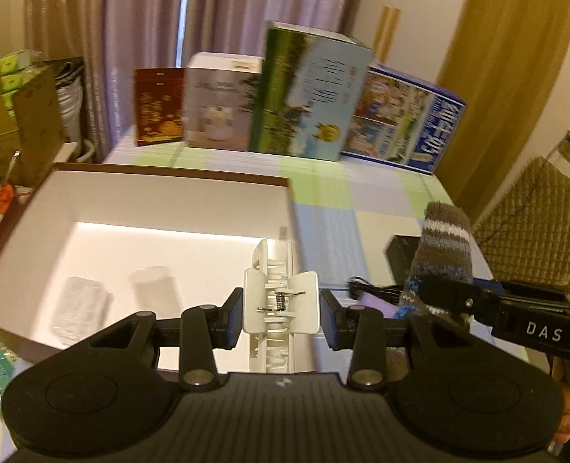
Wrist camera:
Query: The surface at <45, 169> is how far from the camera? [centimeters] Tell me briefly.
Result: The surface at <45, 169> lies at roughly 85.5 cm from the camera.
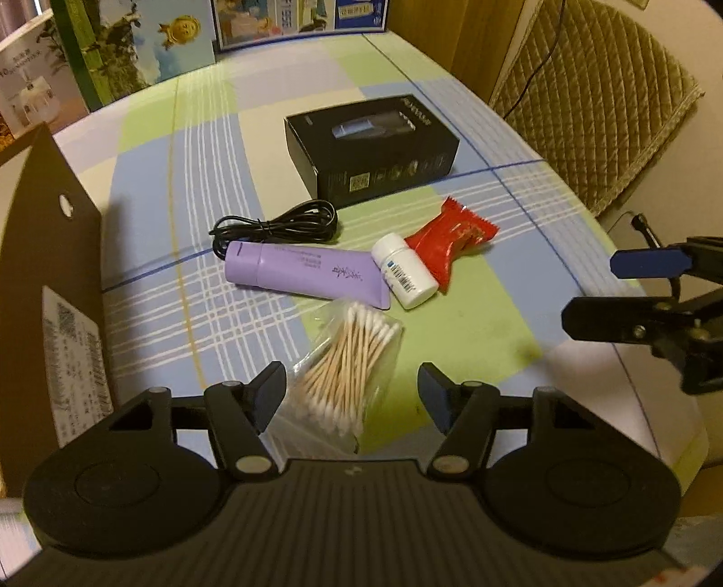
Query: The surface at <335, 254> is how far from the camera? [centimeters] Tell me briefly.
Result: The surface at <335, 254> lies at roughly 22.6 cm from the camera.
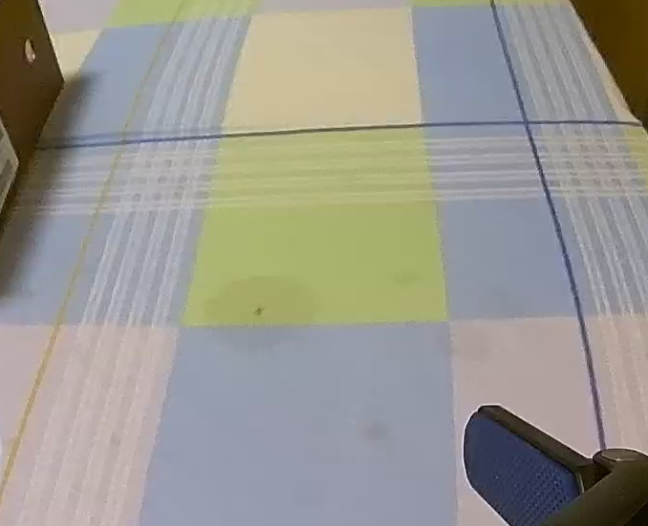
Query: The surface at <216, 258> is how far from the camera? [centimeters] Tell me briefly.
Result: The surface at <216, 258> lies at roughly 43.0 cm from the camera.
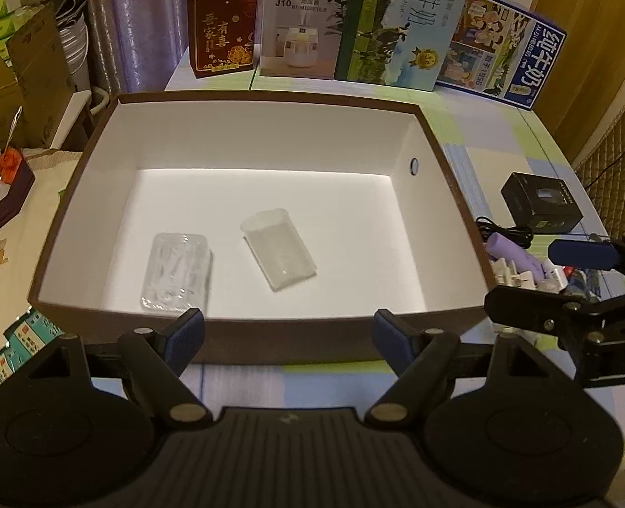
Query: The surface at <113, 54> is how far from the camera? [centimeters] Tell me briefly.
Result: The surface at <113, 54> lies at roughly 115.6 cm from the camera.
